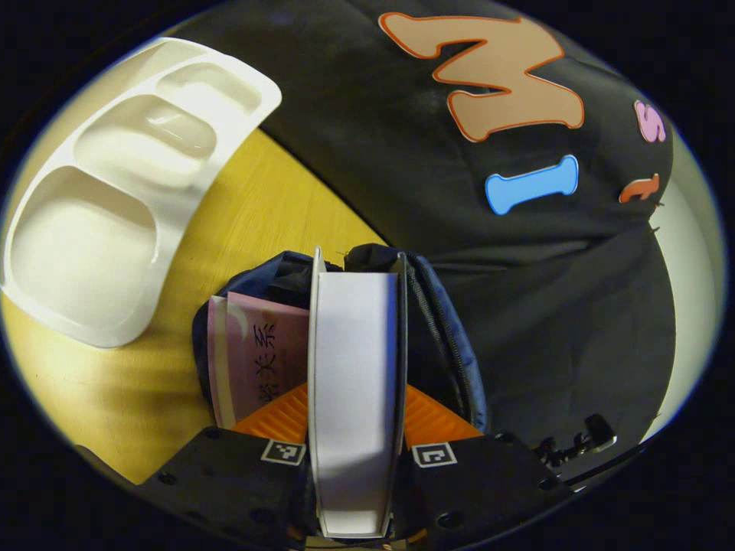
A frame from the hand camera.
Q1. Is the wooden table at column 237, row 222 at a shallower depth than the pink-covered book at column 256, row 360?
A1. nope

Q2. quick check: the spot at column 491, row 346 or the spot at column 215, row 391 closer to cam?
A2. the spot at column 215, row 391

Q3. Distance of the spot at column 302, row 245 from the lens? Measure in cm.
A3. roughly 42.7 cm

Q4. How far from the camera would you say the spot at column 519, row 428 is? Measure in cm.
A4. roughly 75.1 cm

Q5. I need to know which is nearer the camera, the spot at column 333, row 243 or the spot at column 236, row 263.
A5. the spot at column 236, row 263

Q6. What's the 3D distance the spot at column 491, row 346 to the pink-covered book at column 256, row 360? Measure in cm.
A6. roughly 74.6 cm

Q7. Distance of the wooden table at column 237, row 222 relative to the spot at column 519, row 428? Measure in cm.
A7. roughly 132.3 cm

